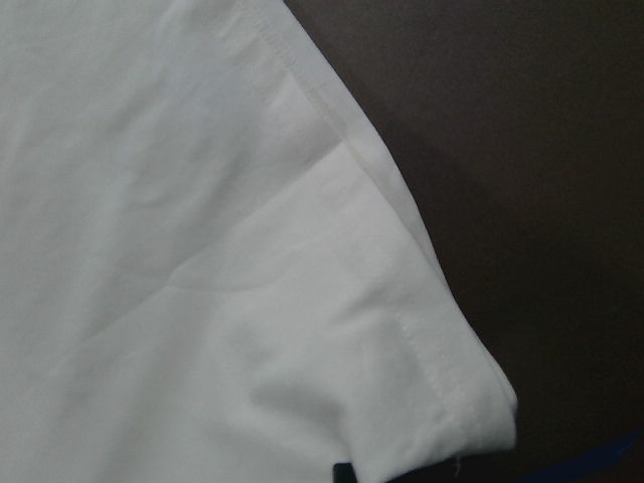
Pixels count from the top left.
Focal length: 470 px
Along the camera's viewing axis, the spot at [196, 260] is 24cm out.
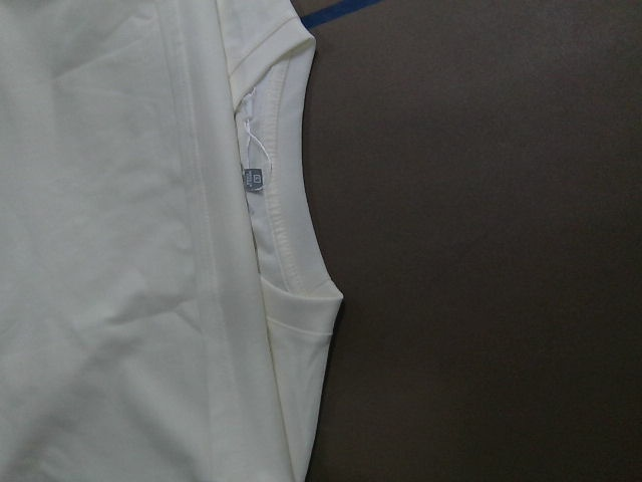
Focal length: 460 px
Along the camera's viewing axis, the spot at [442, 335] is 25cm out.
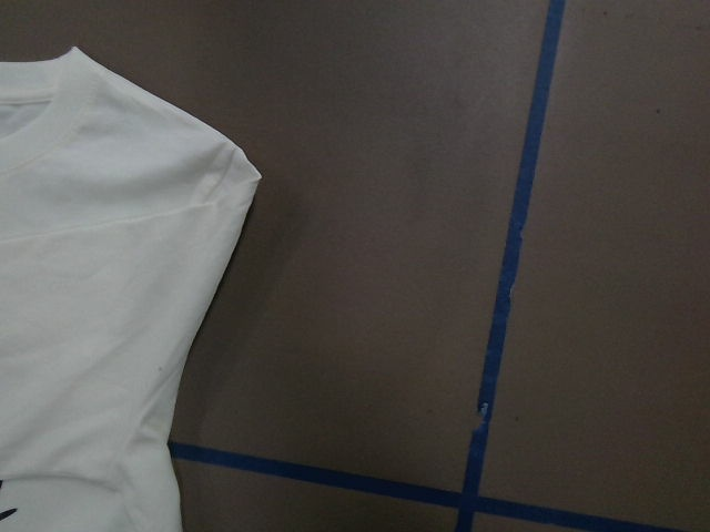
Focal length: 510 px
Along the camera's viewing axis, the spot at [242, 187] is 33cm out.
